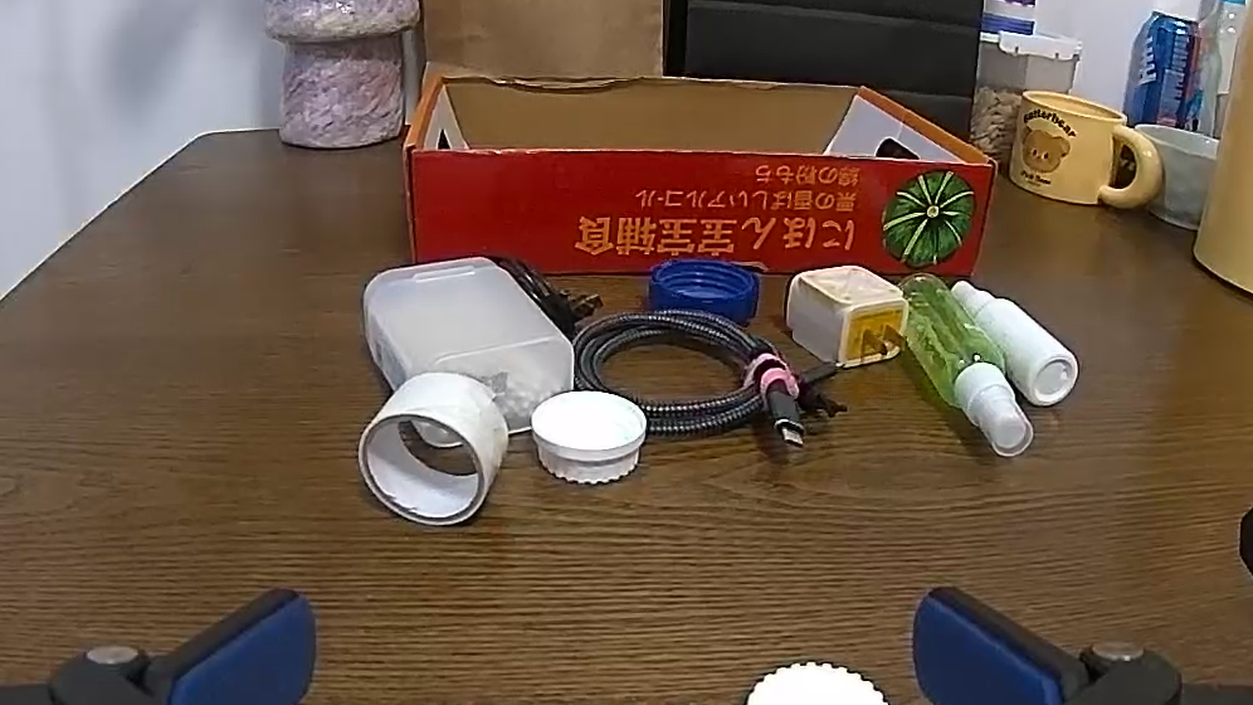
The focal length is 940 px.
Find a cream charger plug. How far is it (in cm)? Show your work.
Position in the image: (849, 314)
Opposite edges: (785, 317), (905, 317)
Span in pixels = 905 − 785 = 120 px
Actual span ≈ 5.7 cm
Distance = focal length × actual span ÷ span in pixels = 940 × 5.7 ÷ 120 = 44.6 cm
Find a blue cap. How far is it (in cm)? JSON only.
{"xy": [705, 288], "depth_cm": 45.9}
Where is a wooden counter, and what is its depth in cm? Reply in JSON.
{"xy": [120, 534], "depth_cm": 29.2}
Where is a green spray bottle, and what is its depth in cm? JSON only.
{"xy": [963, 364], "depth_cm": 38.0}
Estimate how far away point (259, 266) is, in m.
0.51
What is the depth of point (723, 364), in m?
0.42
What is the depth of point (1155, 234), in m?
0.65
